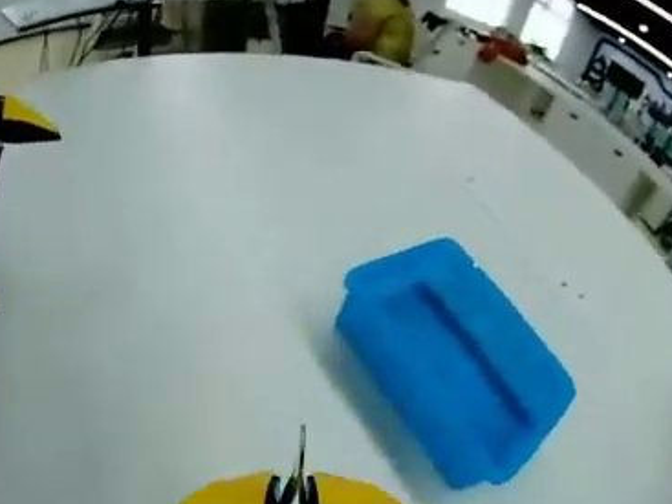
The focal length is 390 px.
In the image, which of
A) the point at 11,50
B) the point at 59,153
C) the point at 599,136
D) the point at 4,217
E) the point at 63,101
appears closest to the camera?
the point at 4,217

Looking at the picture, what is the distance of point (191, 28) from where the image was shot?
236.6 centimetres

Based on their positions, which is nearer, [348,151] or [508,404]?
[508,404]

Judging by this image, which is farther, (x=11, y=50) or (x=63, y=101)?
(x=11, y=50)

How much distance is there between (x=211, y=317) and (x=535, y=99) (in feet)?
12.356

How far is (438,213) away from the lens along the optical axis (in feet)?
1.466

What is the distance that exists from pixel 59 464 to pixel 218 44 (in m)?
2.789

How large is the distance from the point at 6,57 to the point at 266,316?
4.132 meters

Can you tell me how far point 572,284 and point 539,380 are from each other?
243mm

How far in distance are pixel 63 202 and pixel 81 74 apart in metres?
0.374

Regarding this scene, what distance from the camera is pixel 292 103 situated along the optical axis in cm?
56.2

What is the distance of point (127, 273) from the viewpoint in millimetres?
260

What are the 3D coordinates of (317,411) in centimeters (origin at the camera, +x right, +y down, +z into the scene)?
(-1.0, 10.1, 23.2)

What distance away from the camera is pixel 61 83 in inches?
18.32

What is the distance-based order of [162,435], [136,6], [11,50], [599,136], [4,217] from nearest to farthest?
1. [162,435]
2. [4,217]
3. [136,6]
4. [599,136]
5. [11,50]

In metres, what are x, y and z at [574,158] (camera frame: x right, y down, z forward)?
(1.619, -0.653, 2.209)

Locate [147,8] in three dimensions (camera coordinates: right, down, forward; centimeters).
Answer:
(-39.2, -55.5, 65.9)

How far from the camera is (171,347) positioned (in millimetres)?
231

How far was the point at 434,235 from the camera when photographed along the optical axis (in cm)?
41.0

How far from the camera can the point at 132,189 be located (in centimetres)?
32.7

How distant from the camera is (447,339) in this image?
304 millimetres

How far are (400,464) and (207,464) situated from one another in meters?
0.121
